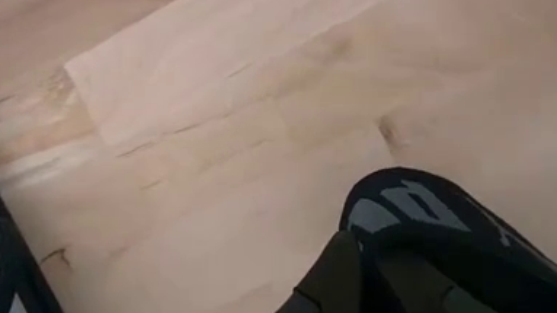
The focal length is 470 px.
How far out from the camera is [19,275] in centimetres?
21.5

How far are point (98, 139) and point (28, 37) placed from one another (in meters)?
0.06

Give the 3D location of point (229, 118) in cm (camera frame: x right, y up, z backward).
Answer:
(-2.3, 1.7, -22.4)

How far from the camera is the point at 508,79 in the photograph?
20.5cm

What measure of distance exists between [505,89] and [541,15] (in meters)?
0.04

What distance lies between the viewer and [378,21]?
21.1 centimetres

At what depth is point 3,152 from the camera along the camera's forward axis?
9.40 inches

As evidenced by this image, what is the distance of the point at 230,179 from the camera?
226mm

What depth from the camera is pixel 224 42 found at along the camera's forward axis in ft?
0.73

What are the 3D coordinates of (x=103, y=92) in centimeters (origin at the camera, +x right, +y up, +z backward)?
(-8.2, 3.0, -23.1)

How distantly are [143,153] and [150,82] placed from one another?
0.03m

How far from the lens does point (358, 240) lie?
9.6cm

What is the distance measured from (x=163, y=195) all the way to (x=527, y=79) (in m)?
0.18

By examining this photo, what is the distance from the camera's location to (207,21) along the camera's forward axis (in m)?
0.22
